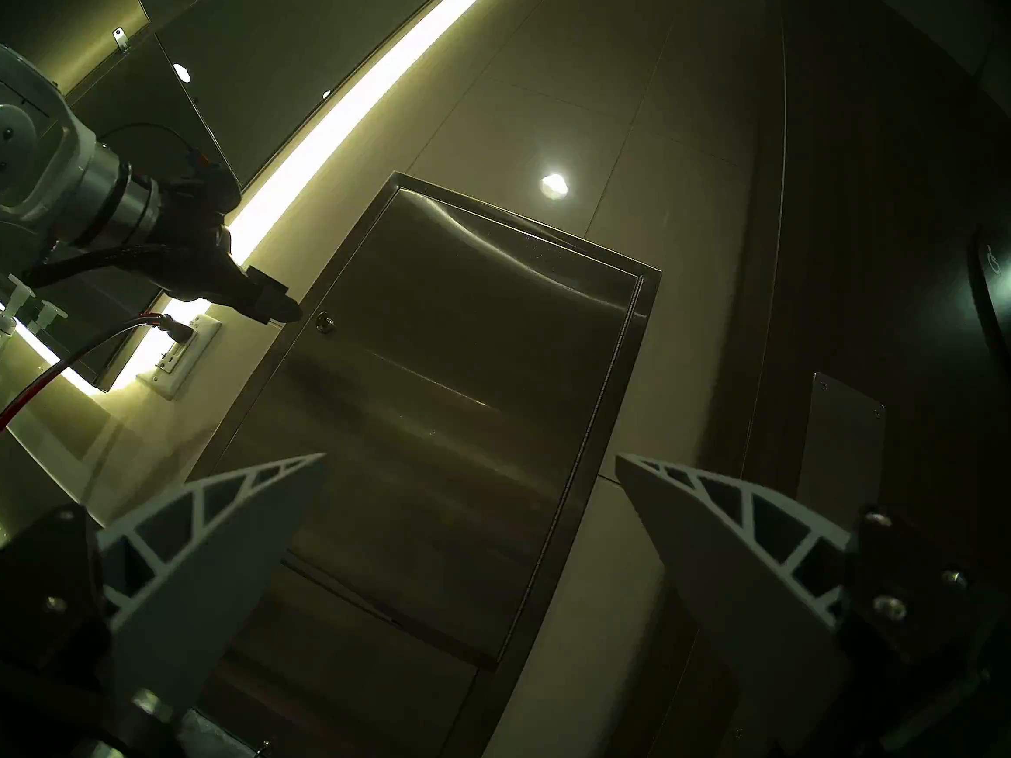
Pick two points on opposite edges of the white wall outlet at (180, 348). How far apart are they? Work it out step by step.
Real size ≈ 12.0 cm
Edges: (153, 389), (205, 314)
Apparent size = √((205 − 153)² + (389 − 314)²) = 91 px
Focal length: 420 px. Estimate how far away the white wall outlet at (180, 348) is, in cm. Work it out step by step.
Distance from the camera = focal length × real size ÷ apparent size = 420 × 12.0 ÷ 91 = 55.4 cm
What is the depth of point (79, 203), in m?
0.238
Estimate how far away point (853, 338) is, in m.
0.295
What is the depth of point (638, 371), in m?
0.539
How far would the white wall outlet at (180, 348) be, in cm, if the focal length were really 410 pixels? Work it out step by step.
Distance from the camera = focal length × real size ÷ apparent size = 410 × 12.0 ÷ 91 = 54.1 cm
